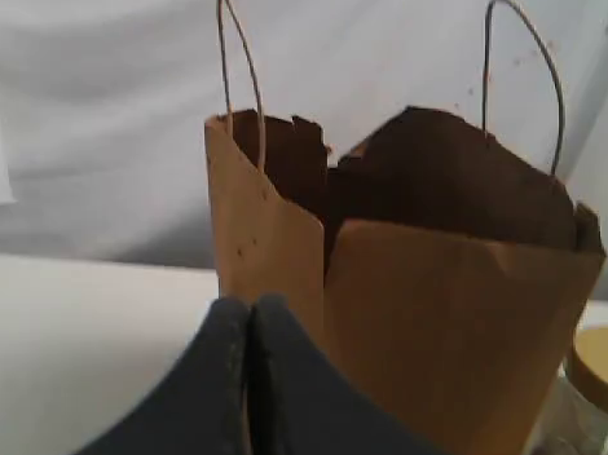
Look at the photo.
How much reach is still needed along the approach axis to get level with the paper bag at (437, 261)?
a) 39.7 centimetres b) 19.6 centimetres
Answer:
b)
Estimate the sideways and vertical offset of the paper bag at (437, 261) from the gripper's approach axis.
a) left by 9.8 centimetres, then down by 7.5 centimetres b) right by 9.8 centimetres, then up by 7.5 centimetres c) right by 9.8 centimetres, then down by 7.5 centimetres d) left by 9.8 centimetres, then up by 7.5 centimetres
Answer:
c)
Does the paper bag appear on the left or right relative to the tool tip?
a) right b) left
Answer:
a)
